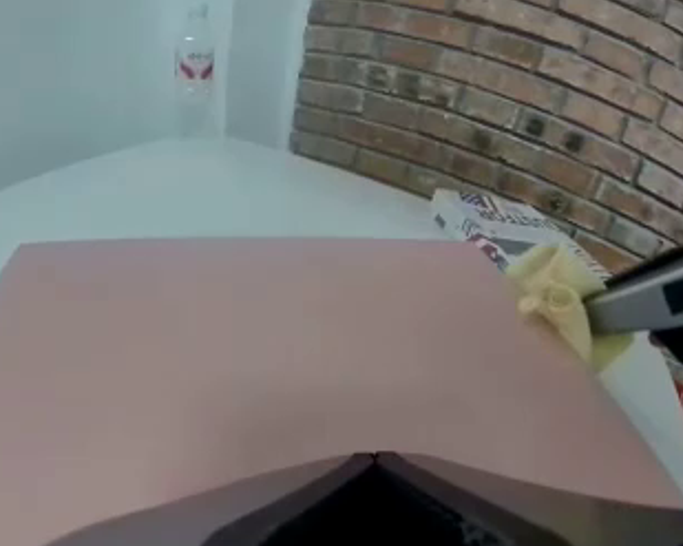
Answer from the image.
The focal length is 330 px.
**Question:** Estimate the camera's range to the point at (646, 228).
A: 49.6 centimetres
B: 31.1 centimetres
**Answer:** A

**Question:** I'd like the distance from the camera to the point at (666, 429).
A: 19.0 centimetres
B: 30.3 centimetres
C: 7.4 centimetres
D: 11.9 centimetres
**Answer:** A

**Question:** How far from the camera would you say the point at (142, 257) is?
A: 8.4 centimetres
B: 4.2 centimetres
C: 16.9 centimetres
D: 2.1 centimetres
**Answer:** C

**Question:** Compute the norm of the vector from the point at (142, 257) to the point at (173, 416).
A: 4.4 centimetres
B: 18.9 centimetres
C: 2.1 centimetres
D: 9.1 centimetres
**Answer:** D

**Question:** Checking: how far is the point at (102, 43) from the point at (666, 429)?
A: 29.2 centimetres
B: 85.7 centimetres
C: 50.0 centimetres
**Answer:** B

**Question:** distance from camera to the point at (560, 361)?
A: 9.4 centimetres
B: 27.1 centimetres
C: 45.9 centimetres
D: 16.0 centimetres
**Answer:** D

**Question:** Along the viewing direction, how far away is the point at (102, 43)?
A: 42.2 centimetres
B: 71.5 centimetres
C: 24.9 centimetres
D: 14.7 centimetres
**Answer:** A

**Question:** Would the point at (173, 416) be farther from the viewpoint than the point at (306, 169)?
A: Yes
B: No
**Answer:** B

